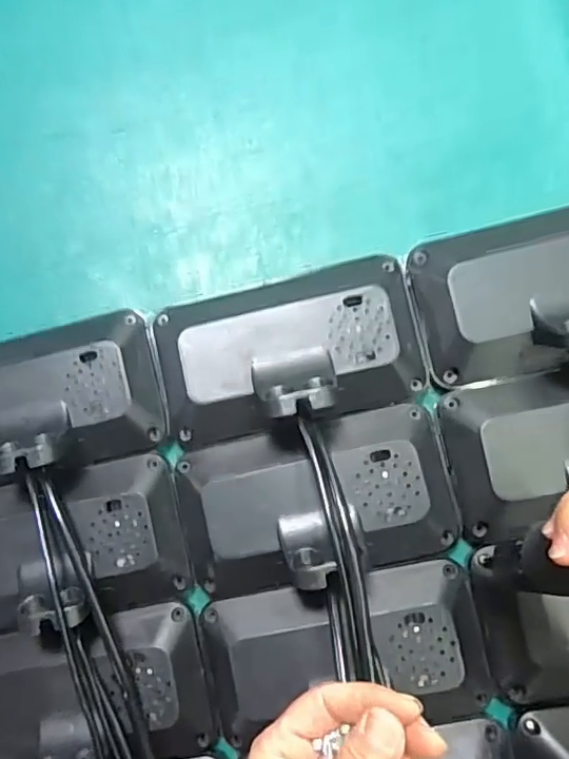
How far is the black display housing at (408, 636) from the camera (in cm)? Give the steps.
Edge pixels: (212, 683), (482, 630)
Physical size ≈ 16.0 cm
Apparent size = √((482 − 212)² + (683 − 630)²) = 275 px
Focal length ≈ 590 px
Depth = focal length × physical size / apparent size = 590 × 16.0 / 275 = 34.3 cm
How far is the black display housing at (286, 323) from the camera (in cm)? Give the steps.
Edge pixels: (164, 380), (415, 324)
Physical size ≈ 15.3 cm
Apparent size = √((415 − 164)² + (380 − 324)²) = 257 px
Depth = focal length × physical size / apparent size = 590 × 15.3 / 257 = 35.1 cm
